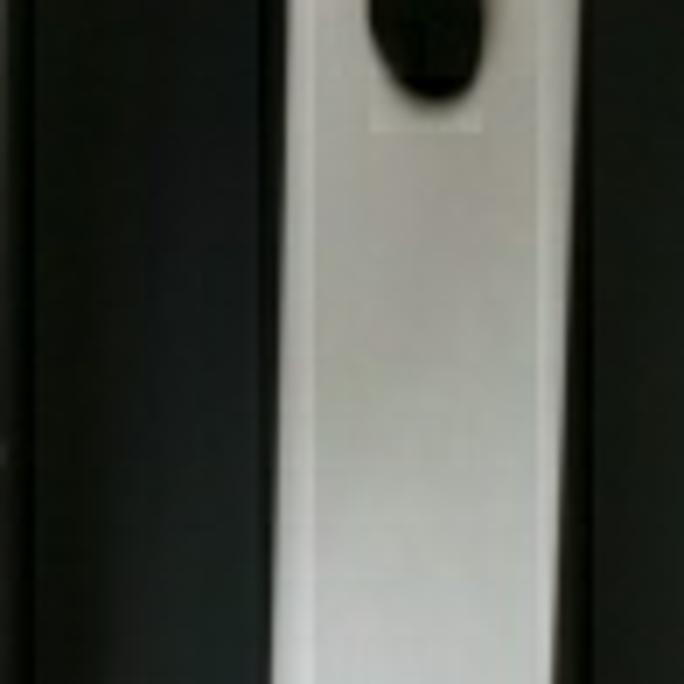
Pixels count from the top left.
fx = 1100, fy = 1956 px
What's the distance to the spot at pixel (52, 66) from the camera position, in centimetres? 15.1 cm
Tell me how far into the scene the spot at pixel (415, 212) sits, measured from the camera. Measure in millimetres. 122 mm
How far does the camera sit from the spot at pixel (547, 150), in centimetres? 12.2 cm
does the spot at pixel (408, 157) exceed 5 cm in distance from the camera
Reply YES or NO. YES
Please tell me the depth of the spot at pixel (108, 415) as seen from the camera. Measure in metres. 0.151 m
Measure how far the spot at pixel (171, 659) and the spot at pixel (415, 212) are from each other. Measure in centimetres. 5.3 cm
